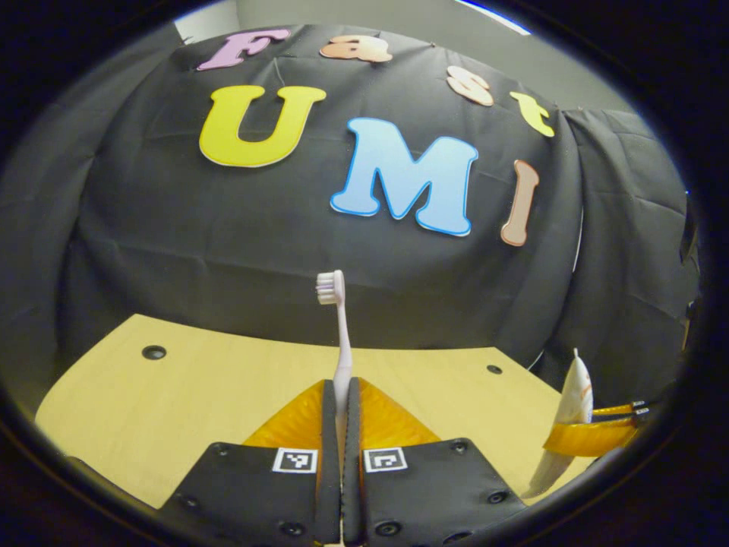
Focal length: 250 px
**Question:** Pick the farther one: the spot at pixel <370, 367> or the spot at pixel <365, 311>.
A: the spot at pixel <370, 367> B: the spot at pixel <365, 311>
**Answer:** B

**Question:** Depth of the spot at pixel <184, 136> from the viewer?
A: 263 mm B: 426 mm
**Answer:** B

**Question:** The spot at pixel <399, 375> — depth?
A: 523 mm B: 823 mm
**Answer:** A

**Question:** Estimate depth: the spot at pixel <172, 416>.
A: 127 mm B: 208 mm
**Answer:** B

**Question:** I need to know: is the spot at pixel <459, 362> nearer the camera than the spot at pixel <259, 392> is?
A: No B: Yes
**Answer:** A

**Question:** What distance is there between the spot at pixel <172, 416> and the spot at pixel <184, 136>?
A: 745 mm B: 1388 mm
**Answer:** A

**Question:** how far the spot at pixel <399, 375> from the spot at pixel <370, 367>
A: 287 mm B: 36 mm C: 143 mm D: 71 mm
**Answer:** D

